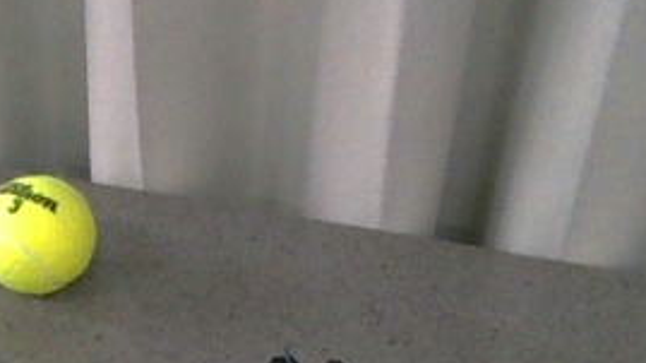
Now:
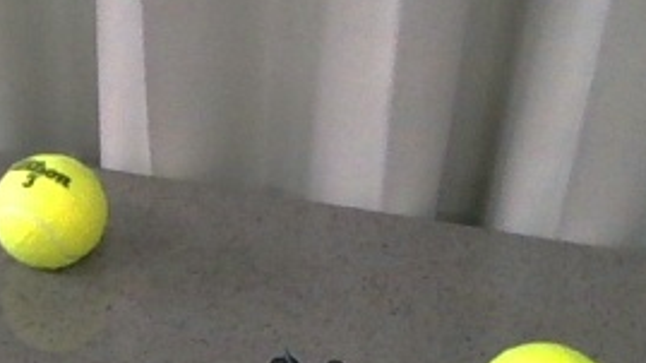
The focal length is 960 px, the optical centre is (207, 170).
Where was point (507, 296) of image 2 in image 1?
[510, 324]
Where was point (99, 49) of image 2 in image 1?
[88, 59]
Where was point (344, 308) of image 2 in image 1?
[341, 337]
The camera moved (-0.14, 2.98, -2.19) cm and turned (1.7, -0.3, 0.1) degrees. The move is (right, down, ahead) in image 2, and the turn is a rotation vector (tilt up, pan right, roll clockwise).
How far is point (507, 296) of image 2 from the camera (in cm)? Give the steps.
Match in image 1: (510, 324)
Lens distortion: small
Corrected for the turn = (510, 324) rotated by (-1.7, 0.3, -0.1) degrees = (517, 353)
Shift in y = 353 − 296 = 57 px
Pixels from centre = 353 − 170 = 183 px
Depth = (focal length × move down − pixels from centre × move ahead) / shift = (960 × 2.98 − 183 × (-2.19)) / 57 = (2860.8 − (-400.77)) / 57 = 3261.57 / 57 = 57.2 cm
